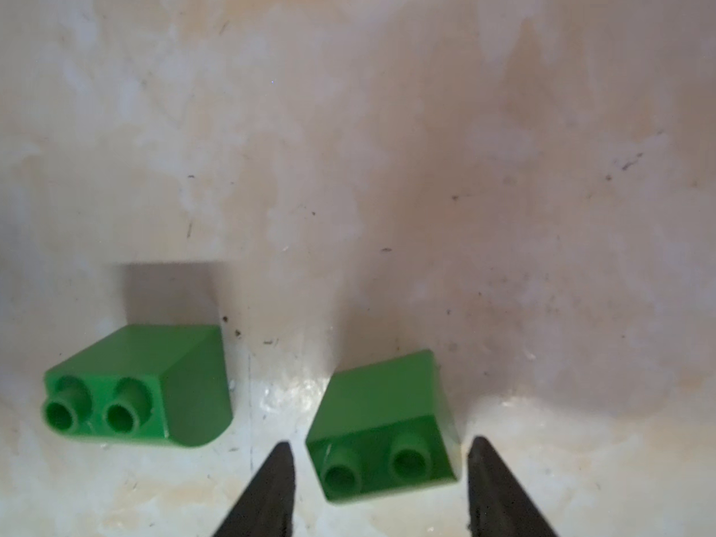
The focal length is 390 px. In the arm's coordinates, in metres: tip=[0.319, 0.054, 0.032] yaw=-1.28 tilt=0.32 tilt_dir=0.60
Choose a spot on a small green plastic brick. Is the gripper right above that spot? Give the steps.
Small green plastic brick: pixel (142, 388)
Spot straight below the gripper: (376, 469)
Offset right in the picture ≈ -0.056 m
Offset up in the picture ≈ 0.020 m
Picture right, in the arm's axes = (cos(yaw), sin(yaw)) = (cos(-1.28), sin(-1.28)) = (0.287, -0.958)
Picture up, in the arm's axes = (-sin(yaw), cos(yaw)) = (0.958, 0.287)
Move = offset right × picture right + offset up × picture up = -0.056 × (0.287, -0.958) + 0.020 × (0.958, 0.287) = (0.003, 0.059) m
Target = tip + move = (0.319, 0.054) + (0.003, 0.059) = (0.322, 0.113) m
Distance to move = √(0.003² + 0.059²) = 0.059 m
Lined up (within 0.02 m)? 0.059 ≥ 0.02, so no
